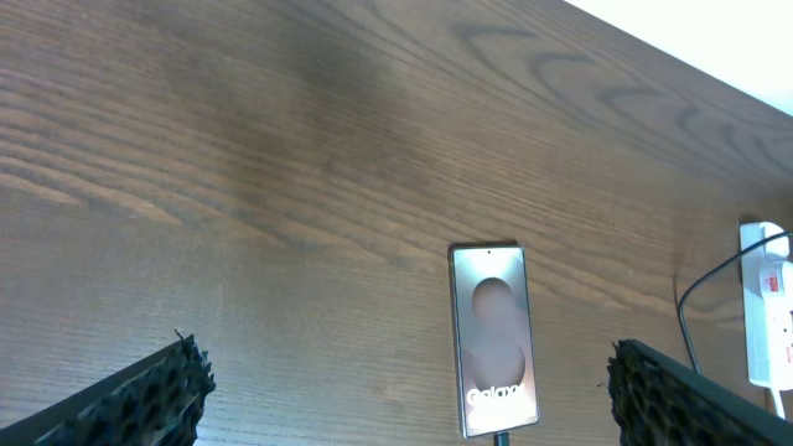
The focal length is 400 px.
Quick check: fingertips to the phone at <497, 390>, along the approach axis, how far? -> Approximately 7.1 inches
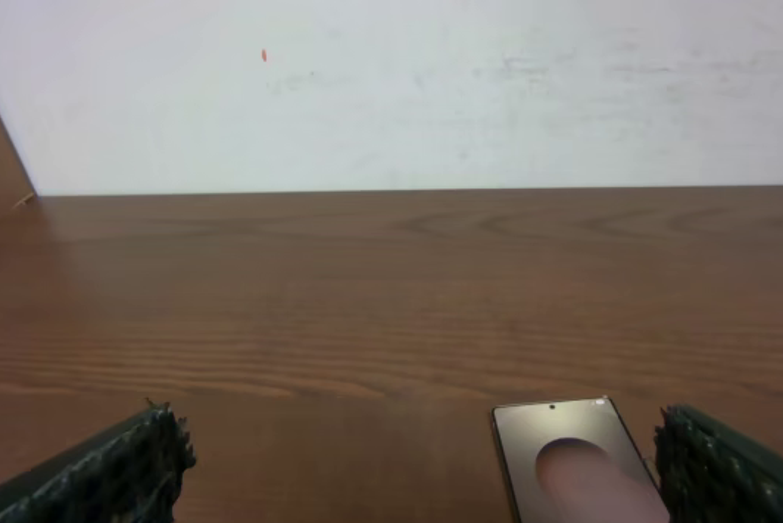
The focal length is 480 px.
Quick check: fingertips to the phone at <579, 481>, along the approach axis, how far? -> Approximately 4.5 inches
